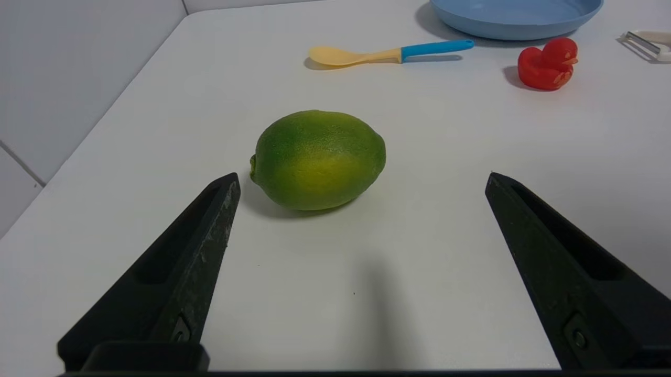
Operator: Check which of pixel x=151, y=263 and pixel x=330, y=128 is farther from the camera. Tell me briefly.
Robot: Pixel x=330, y=128, it's more distant.
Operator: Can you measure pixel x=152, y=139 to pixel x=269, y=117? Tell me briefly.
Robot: Somewhere around 10.9 cm.
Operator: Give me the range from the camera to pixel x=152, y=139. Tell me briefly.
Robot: Roughly 30.9 cm.
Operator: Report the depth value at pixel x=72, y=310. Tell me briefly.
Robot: Close to 19.4 cm.
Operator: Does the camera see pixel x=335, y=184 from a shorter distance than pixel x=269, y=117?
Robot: yes
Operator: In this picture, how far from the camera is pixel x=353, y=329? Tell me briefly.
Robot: Roughly 17.4 cm from the viewpoint.
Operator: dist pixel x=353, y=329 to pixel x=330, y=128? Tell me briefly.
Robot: I get 11.1 cm.
